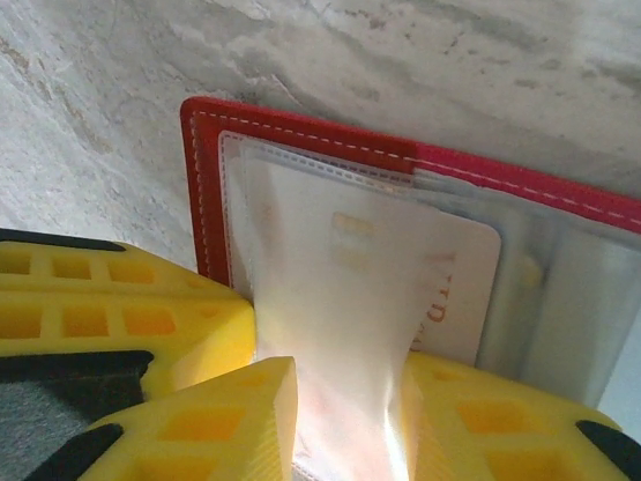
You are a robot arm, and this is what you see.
Operator: Do the fingers need to come up or go down in the wrist cam's view to aim at the card holder at 203,192?
[A] down [B] up
Robot: [B] up
Operator: teleop check: sideways distance from claw to the card holder at 203,192?
[A] 1.5 inches right [B] 1.5 inches left
Robot: [B] 1.5 inches left
Operator: so is the credit card at 447,273 left of the tool tip or what
[A] No [B] Yes
Robot: [A] No
Operator: How far past the fingertips, in the pointing direction, is the card holder at 203,192?
[A] 3.4 inches [B] 1.6 inches [C] 2.3 inches
Robot: [B] 1.6 inches
